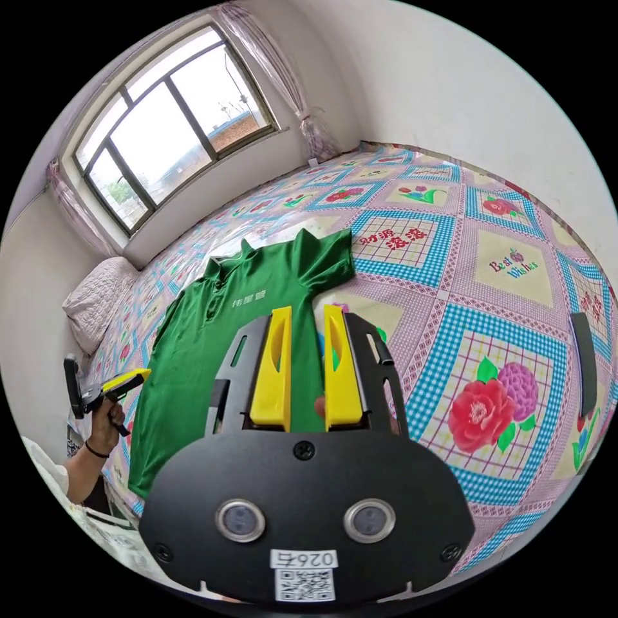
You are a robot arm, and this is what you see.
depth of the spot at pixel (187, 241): 55.1 in
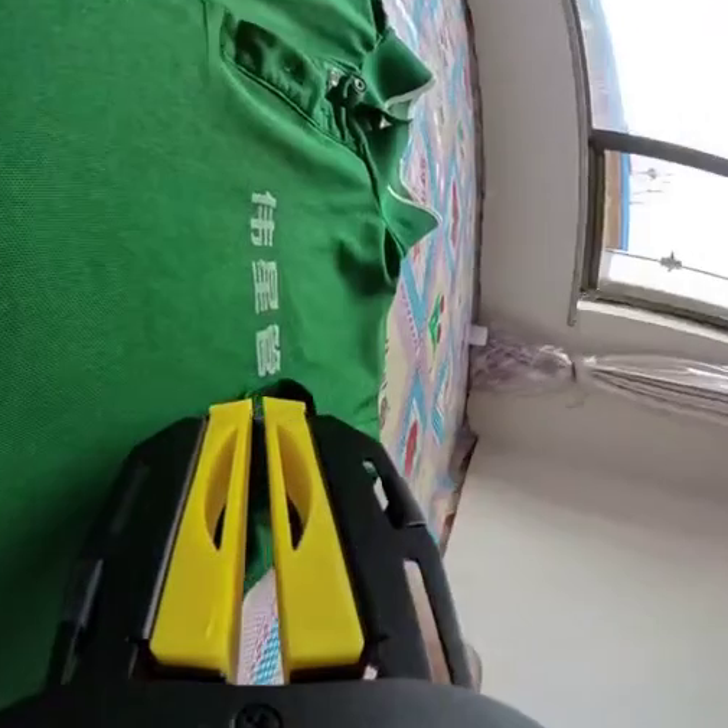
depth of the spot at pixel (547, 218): 65.5 in
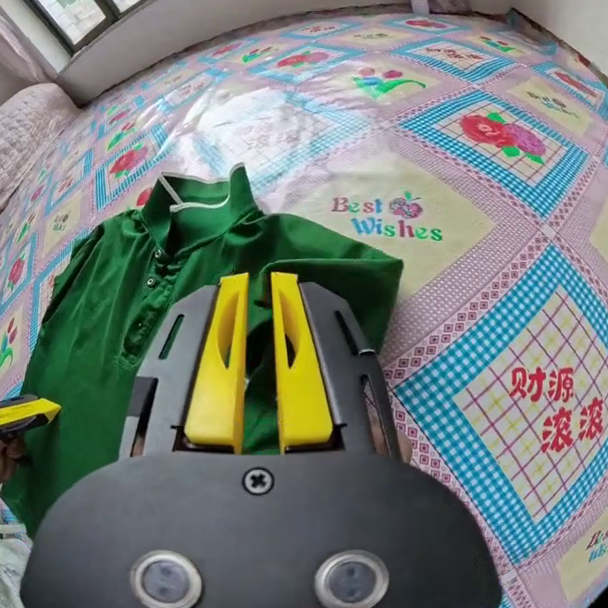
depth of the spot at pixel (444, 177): 12.9 in
